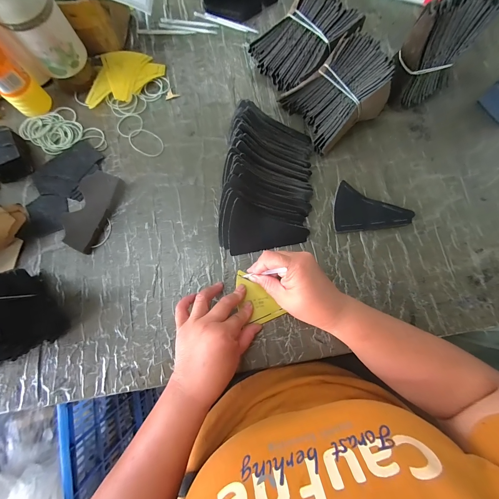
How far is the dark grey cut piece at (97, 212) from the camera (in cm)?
37.6
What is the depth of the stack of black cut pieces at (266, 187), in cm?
37.0
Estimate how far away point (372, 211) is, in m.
0.379
